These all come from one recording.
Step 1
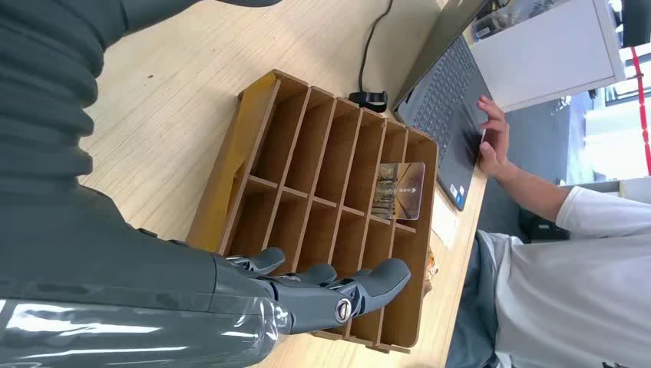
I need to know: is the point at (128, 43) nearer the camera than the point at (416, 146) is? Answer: Yep.
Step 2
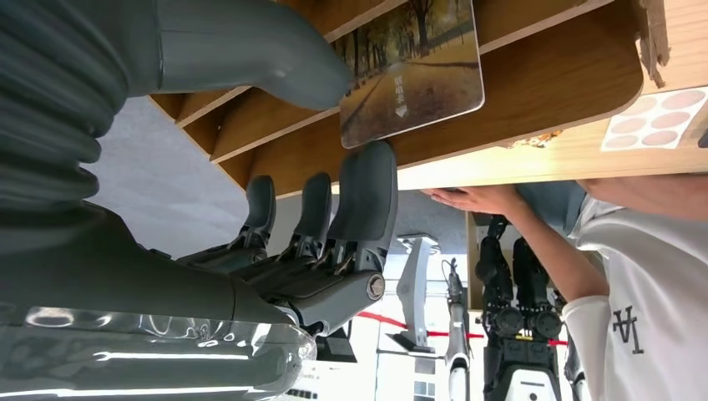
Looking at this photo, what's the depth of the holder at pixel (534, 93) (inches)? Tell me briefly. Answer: 5.7 inches or so.
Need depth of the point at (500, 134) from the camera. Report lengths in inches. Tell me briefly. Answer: 5.7 inches from the camera.
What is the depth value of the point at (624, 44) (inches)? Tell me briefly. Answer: 5.1 inches, roughly.
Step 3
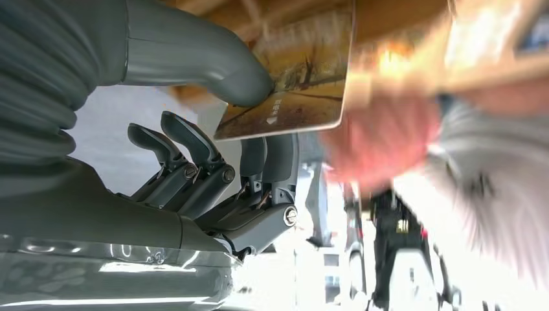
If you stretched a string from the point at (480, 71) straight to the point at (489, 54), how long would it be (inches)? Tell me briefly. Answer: Best guess: 1.9 inches.
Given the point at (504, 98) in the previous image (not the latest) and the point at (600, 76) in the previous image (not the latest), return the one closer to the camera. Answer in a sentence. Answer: I'd say the point at (600, 76) in the previous image (not the latest).
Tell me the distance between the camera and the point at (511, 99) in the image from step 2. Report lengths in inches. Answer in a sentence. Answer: Its depth is about 5.9 inches.
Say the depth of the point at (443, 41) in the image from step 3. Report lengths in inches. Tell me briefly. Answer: Maybe 14.8 inches.
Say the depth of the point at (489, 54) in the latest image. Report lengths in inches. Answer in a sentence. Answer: I'd say 15.9 inches.
